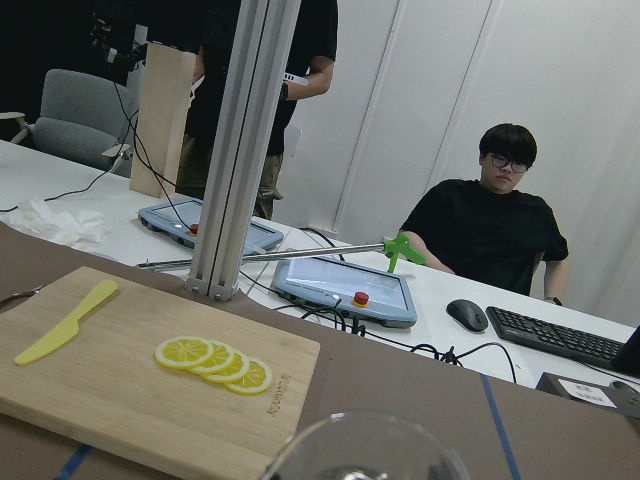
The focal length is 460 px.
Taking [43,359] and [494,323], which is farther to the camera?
[494,323]

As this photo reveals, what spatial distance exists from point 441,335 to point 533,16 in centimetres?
193.5

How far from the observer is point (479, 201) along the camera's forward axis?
1.774m

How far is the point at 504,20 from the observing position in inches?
87.51

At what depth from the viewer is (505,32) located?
2240 millimetres

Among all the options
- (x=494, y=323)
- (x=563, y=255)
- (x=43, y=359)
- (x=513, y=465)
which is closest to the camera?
(x=43, y=359)

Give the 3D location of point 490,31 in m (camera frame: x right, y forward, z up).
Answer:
(0.820, 2.238, 1.004)

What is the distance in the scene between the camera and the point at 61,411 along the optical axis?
383 millimetres

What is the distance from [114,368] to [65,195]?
0.839 metres

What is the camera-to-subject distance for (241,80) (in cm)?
55.1

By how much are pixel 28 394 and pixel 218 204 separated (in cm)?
29.6

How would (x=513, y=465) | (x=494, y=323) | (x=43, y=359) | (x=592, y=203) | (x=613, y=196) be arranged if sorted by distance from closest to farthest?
(x=43, y=359), (x=513, y=465), (x=494, y=323), (x=613, y=196), (x=592, y=203)

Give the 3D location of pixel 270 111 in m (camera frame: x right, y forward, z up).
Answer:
(-0.061, 0.558, 0.153)

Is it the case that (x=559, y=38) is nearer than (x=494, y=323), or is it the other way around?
(x=494, y=323)

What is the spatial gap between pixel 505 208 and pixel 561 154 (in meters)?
0.891

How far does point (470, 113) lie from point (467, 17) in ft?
1.490

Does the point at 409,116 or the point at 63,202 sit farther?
the point at 409,116

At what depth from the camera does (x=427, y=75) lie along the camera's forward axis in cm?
234.1

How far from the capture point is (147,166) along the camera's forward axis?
49.79 inches

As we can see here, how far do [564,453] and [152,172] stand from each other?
112.4 cm

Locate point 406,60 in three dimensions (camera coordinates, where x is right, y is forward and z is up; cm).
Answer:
(43.0, 233.0, 89.7)

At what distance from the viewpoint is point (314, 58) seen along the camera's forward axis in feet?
5.342

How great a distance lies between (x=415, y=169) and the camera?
8.181ft
